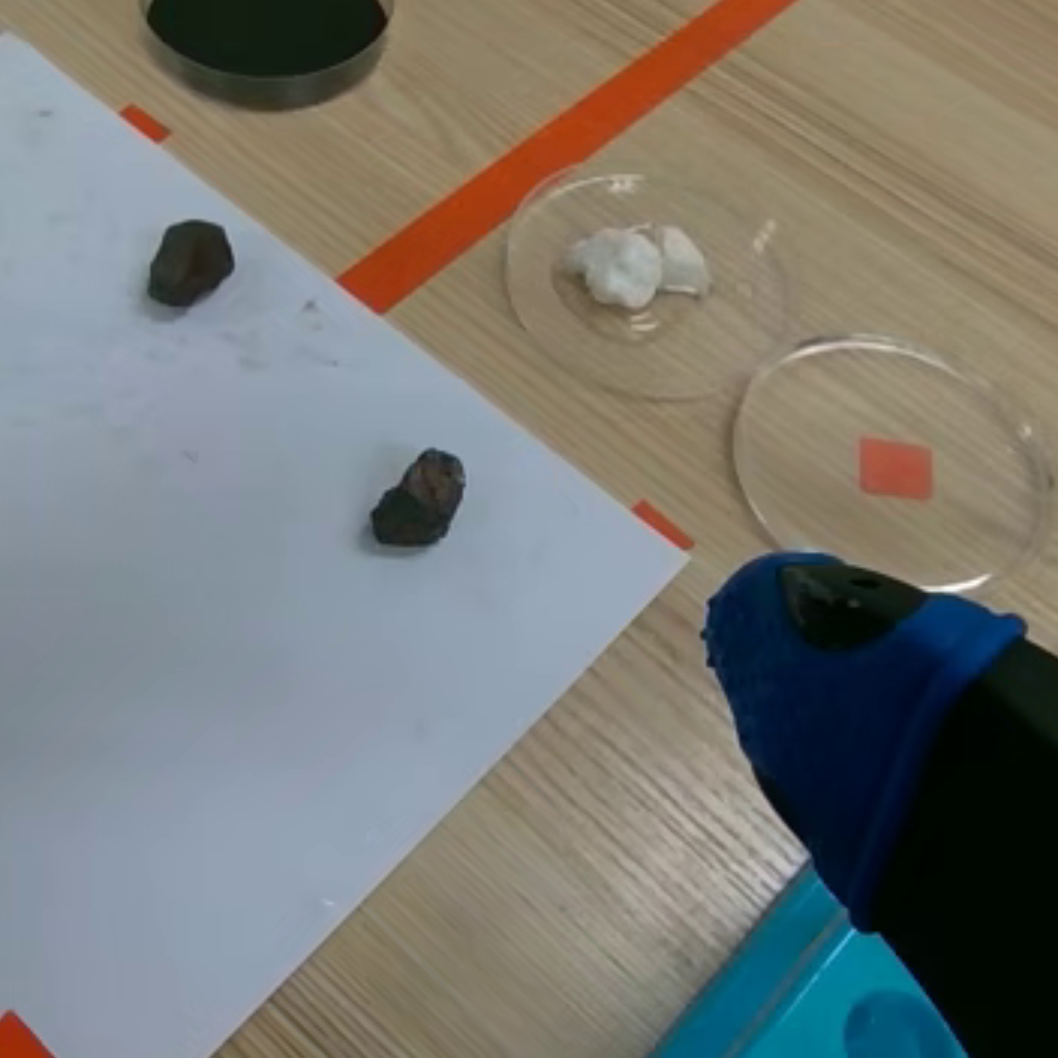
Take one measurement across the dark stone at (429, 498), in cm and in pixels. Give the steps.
Physical size ≈ 2.9 cm
Edge pixels: (387, 545), (460, 464)
Size in the image = √((460 - 387)² + (545 - 464)²) = 109 px
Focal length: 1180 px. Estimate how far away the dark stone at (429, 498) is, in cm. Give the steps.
Distance = focal length · physical size / size in the image = 1180 · 2.9 / 109 = 31.4 cm
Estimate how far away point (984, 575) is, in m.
0.330
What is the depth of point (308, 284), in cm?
36.6
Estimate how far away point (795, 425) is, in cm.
35.1
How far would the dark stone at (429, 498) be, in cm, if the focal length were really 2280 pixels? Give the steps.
Distance = focal length · physical size / size in the image = 2280 · 2.9 / 109 = 60.7 cm
